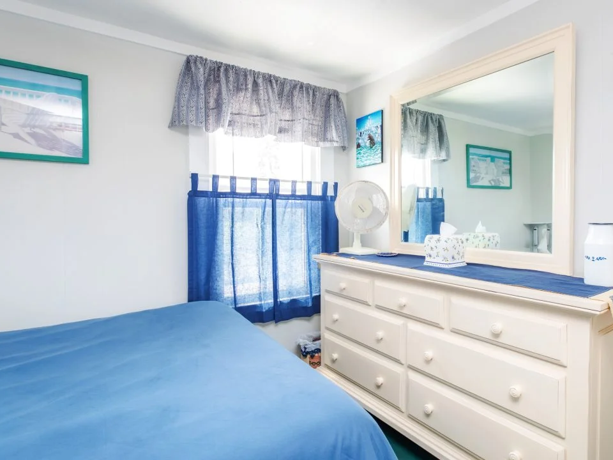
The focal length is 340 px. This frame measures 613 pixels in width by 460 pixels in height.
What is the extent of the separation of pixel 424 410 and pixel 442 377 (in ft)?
0.74

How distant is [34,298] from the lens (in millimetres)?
2106

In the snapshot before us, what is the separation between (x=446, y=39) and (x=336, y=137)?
1.09 m

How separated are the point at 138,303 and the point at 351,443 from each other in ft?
6.17

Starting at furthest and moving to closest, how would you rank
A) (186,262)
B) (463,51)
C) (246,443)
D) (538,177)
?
1. (186,262)
2. (463,51)
3. (538,177)
4. (246,443)

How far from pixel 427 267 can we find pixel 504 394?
27.4 inches

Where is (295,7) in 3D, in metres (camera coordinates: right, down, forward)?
(-0.05, -1.28, 1.97)

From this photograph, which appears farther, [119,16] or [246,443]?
[119,16]

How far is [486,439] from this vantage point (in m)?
1.42

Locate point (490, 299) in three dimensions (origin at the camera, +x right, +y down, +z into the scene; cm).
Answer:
(81, 30, 140)

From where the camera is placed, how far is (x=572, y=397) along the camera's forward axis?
113 cm

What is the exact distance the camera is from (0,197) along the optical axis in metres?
2.03

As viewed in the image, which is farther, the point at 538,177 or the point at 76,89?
the point at 76,89

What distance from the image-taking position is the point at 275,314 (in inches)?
107

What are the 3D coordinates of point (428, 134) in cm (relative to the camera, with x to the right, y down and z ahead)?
(87, -67, 230)

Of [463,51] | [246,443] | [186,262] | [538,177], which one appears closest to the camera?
[246,443]

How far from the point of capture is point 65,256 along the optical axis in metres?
2.18

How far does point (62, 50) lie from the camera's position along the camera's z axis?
2.16m

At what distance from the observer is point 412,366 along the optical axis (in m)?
1.78

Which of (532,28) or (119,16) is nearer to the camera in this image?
(532,28)

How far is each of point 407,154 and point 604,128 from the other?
121cm

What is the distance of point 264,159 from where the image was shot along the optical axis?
9.04 ft

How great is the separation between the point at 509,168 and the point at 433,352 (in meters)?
1.12
